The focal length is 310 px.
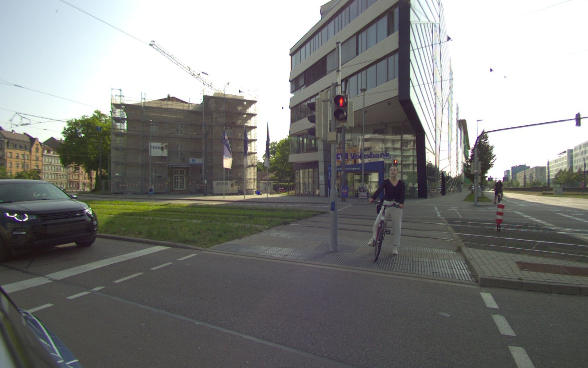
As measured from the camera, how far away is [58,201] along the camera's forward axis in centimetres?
710

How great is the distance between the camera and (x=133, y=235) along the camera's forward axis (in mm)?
8708

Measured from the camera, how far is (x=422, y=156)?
99.1 ft

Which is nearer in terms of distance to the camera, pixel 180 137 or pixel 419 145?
pixel 419 145

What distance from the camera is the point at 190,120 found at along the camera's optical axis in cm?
4770

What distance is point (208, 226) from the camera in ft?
34.9

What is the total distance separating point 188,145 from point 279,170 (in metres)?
30.3

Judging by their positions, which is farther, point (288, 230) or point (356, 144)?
point (356, 144)

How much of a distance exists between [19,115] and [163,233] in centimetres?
2117

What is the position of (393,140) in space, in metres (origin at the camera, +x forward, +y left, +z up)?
(35.61, -12.10, 4.82)

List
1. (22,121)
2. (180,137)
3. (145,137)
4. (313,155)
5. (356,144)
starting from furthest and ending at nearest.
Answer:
(180,137)
(145,137)
(313,155)
(356,144)
(22,121)

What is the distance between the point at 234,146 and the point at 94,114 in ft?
128

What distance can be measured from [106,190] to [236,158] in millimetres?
22561

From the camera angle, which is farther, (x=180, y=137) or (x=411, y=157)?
(x=180, y=137)

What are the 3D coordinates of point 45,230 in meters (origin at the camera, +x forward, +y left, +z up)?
(5.87, 4.69, -0.88)

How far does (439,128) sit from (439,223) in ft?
109

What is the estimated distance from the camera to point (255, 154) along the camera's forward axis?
48398 millimetres

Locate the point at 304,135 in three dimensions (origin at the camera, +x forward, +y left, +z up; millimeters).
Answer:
(40928, -1994, 6159)

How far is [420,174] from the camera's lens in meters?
30.7

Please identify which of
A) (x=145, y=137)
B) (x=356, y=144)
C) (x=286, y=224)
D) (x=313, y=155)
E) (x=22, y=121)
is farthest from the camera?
(x=145, y=137)

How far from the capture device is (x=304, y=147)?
1630 inches

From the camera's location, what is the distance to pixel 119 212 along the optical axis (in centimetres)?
1636

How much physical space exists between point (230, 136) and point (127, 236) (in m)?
39.4
